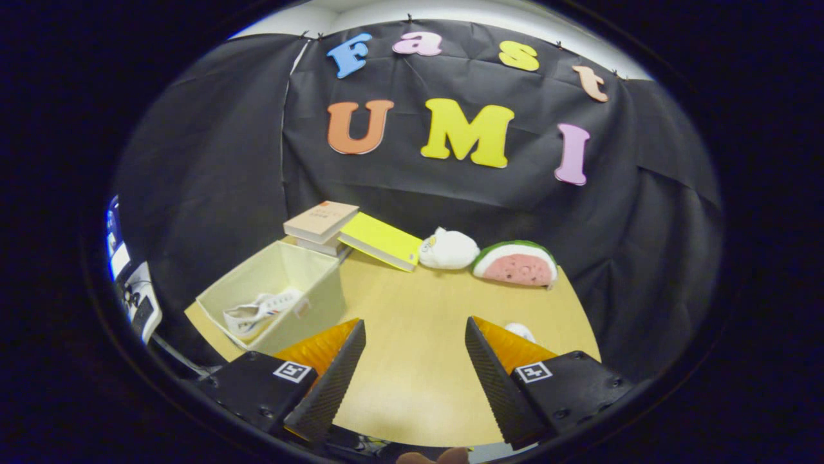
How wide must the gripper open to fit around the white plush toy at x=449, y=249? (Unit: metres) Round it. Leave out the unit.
0.19
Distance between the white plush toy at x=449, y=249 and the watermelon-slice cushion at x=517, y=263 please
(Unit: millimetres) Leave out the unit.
226
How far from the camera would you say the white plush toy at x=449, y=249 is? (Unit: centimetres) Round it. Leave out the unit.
64
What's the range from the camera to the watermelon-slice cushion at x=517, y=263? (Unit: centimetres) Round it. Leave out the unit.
59
